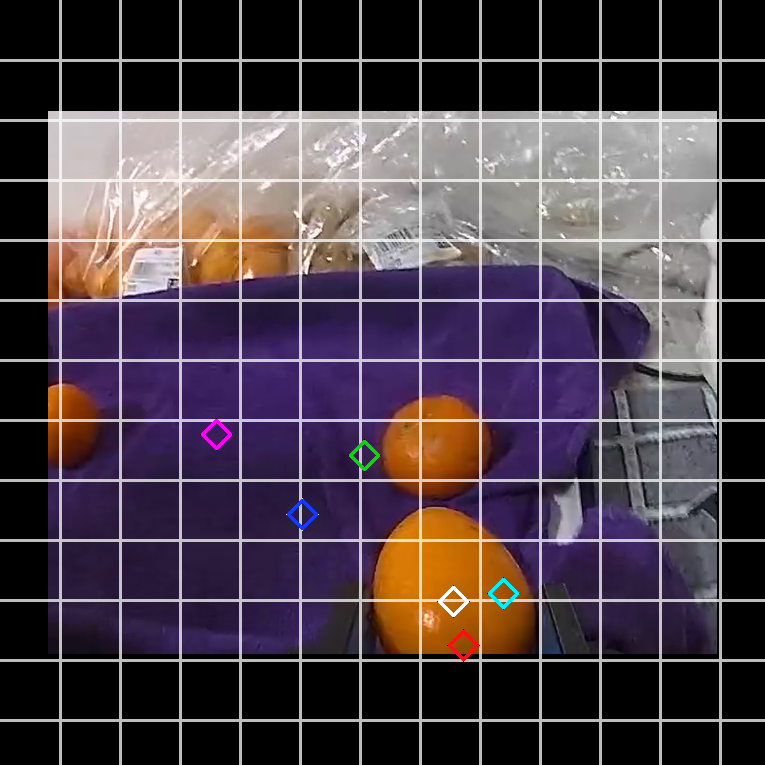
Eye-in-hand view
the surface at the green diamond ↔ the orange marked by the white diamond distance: 16 cm.
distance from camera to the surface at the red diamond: 9 cm.
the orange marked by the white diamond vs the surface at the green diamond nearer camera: The orange marked by the white diamond.
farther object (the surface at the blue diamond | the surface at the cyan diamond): The surface at the blue diamond.
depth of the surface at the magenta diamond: 28 cm.
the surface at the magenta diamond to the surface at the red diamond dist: 21 cm.
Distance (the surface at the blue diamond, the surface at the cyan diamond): 15 cm.
